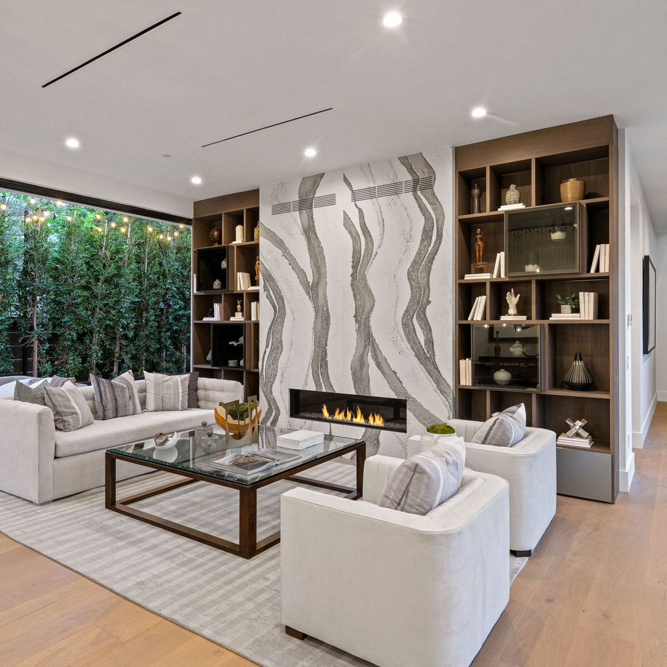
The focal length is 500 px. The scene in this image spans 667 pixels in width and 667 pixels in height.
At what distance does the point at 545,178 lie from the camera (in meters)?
4.19

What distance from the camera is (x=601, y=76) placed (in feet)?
9.86

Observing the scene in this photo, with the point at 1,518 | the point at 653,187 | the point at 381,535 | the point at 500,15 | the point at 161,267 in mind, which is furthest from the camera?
the point at 161,267

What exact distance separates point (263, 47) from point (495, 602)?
2.89 metres

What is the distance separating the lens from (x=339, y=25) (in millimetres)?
2498

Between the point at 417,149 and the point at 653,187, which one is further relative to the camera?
the point at 653,187

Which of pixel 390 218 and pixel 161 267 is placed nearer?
pixel 390 218

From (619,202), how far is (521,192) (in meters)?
0.78

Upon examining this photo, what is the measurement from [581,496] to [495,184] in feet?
8.46

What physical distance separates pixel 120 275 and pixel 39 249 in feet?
3.38

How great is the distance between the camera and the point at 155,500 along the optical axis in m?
3.61

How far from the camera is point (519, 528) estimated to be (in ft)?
8.98

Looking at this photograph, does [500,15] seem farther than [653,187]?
No

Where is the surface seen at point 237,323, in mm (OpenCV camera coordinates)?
(-1123, -113, 5895)

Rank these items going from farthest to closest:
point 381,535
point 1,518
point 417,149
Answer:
point 417,149 > point 1,518 > point 381,535

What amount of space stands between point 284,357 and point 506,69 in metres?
3.36

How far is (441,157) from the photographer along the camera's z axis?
4297 millimetres

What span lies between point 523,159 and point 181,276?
16.9 feet

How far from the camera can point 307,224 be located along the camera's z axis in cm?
512

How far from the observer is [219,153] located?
4430mm

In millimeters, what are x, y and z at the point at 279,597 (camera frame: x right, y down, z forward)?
(-253, 1232, 2342)

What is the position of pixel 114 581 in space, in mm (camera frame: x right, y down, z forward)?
(-1071, 1215, 2457)

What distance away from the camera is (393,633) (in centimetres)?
171
